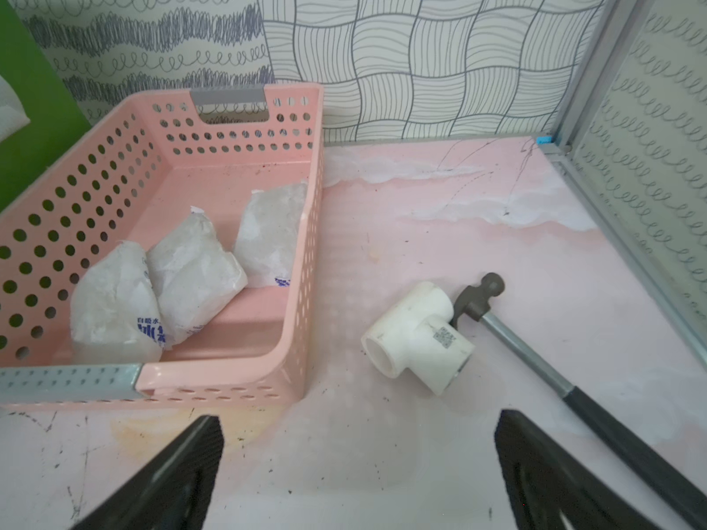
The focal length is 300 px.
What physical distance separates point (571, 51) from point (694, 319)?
0.31m

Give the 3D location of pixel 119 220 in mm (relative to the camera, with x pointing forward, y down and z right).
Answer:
(294, -41, -231)

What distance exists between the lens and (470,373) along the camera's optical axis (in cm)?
20.4

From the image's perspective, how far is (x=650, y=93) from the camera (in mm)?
305

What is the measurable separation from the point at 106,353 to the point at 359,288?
0.557ft

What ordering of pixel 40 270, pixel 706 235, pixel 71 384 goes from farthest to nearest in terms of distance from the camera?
pixel 706 235
pixel 40 270
pixel 71 384

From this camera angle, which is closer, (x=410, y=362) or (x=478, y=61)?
(x=410, y=362)

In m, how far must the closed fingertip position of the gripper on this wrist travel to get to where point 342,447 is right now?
0.10

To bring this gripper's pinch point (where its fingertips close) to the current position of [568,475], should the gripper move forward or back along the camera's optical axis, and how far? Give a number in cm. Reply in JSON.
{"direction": "back", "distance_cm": 2.6}

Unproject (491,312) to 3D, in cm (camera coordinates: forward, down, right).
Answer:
(23.3, 3.5, 10.8)

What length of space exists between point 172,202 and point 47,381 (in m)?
0.24

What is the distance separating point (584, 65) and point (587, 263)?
261mm

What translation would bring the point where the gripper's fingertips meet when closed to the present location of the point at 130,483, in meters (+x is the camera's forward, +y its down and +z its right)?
(-0.030, -0.004, -0.050)

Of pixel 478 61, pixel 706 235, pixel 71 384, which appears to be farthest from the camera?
pixel 478 61

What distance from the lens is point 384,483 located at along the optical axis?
169mm

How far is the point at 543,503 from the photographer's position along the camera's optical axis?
7.4cm

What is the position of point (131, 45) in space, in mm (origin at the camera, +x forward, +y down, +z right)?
(342, -239, -259)

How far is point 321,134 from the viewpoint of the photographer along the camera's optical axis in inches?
9.83

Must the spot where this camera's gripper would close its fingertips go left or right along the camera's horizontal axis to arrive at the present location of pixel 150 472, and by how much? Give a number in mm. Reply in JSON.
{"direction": "left", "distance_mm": 48}

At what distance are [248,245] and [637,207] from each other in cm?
41.7

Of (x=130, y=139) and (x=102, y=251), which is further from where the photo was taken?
(x=130, y=139)

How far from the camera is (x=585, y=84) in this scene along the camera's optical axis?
36.7cm

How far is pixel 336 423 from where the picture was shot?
0.19 meters

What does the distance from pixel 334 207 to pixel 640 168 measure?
34.0 centimetres

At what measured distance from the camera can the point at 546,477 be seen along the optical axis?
0.239ft

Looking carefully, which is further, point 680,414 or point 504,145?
point 504,145

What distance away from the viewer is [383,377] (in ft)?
0.67
